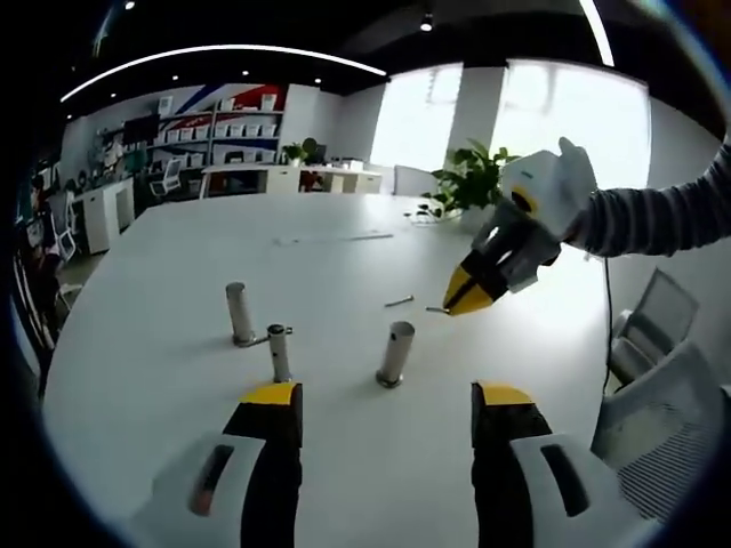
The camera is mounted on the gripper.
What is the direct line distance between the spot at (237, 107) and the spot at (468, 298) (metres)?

around 5.385 m

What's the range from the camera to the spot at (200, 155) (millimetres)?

around 3148 mm

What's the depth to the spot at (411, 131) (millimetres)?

around 3173 mm

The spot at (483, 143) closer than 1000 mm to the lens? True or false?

false

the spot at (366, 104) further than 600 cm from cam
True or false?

false

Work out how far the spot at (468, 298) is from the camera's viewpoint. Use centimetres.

around 22.3 cm

